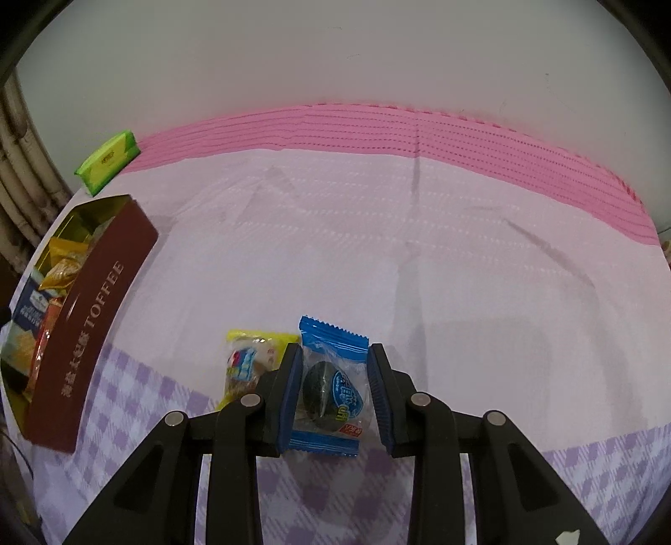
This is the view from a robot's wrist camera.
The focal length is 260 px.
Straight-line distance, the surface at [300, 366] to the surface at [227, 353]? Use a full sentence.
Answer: Measured point to point, the surface at [300, 366] and the surface at [227, 353] are 5.9cm apart.
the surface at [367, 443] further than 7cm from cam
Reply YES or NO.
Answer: YES
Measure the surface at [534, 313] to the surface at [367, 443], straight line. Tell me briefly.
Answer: Straight-line distance, the surface at [534, 313] to the surface at [367, 443]: 13.3cm.
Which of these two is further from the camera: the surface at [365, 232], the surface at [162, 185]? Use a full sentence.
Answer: Between the surface at [365, 232] and the surface at [162, 185], the one lying at greater depth is the surface at [162, 185].
